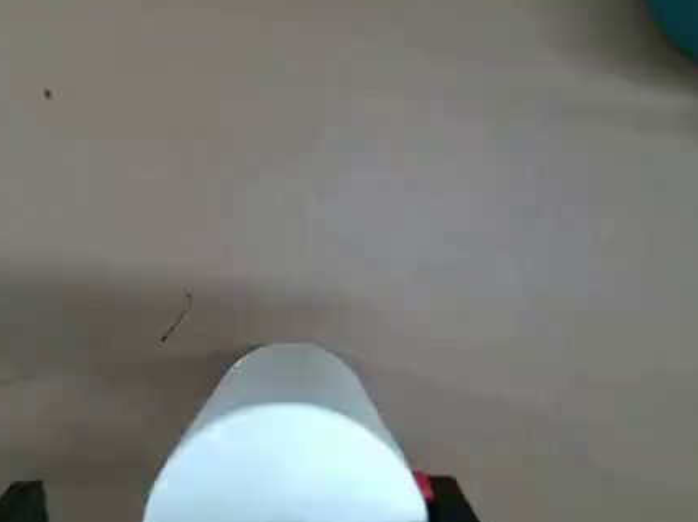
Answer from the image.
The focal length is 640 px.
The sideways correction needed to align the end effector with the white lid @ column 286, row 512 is 0.01 meters to the right.
